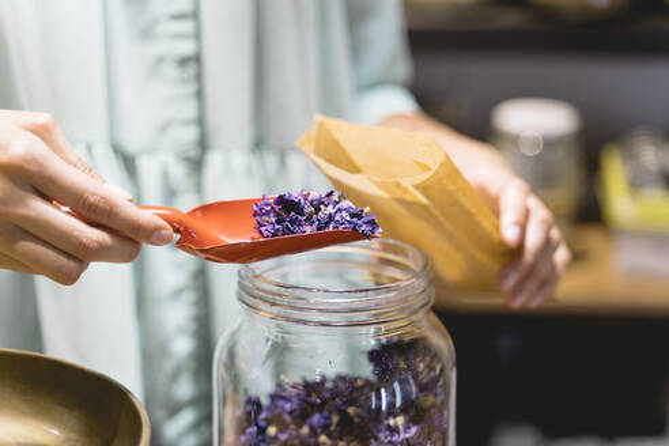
Operator: Where along the depth axis is the red plastic scoop, counting from the camera? A rough figure will do.
Robot: 692 mm
Operator: Depth-wise, which is further back, the spot at column 21, row 362 or the brown paper bag?
Robot: the brown paper bag
Operator: Tell me which of the spot at column 76, row 23 and the spot at column 4, row 180 sits nearer to the lens.
Robot: the spot at column 4, row 180
Operator: Length of the straight line joining the brown paper bag at column 412, row 195 and the red plastic scoop at column 238, row 234? A rough figure will do.
Robot: 108 mm
Operator: Compute the depth of the spot at column 371, row 365 in camera coordinates. A rough figure will do.
Robot: 699 mm
Operator: Work out how far the spot at column 76, row 23 is from the spot at column 4, row 180. A rough figure will do.
Robot: 221 mm
